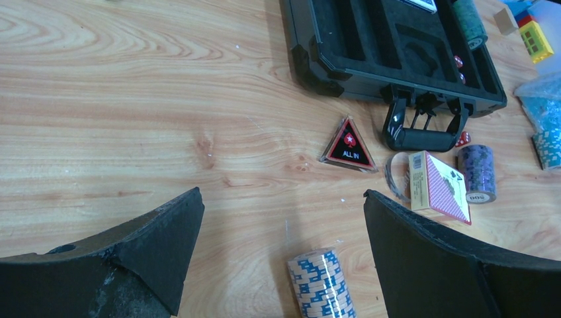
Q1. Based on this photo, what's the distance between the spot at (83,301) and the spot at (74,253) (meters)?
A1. About 0.013 meters

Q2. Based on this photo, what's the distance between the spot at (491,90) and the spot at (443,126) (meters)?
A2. About 0.093 meters

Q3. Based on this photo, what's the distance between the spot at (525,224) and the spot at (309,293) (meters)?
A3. About 0.409 meters

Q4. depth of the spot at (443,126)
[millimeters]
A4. About 407 millimeters

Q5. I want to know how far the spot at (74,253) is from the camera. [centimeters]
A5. About 6.8 centimeters

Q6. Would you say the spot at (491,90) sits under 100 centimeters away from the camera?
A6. Yes

